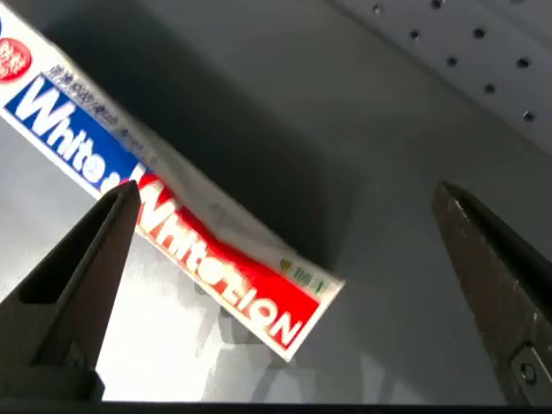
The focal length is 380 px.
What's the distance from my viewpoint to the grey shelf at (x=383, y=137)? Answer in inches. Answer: 8.6 inches
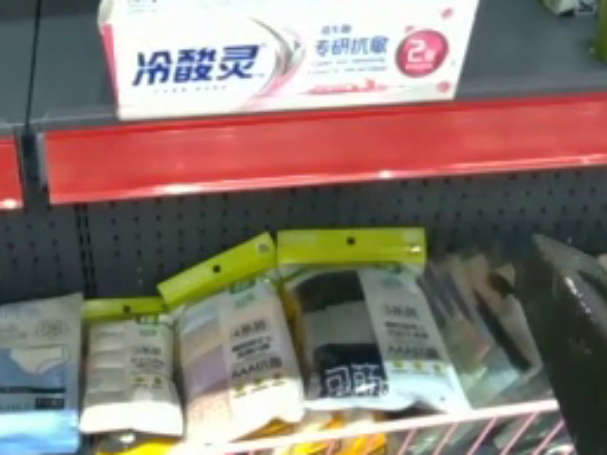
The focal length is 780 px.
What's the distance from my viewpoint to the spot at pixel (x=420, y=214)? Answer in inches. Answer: 36.4 inches
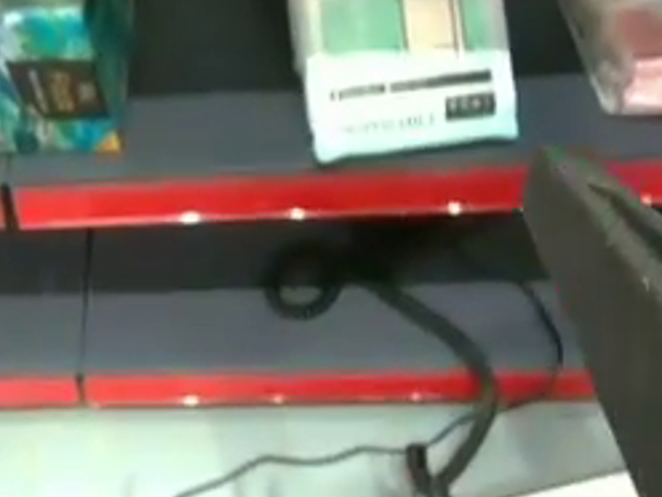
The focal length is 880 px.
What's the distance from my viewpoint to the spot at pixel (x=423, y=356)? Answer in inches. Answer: 43.5 inches
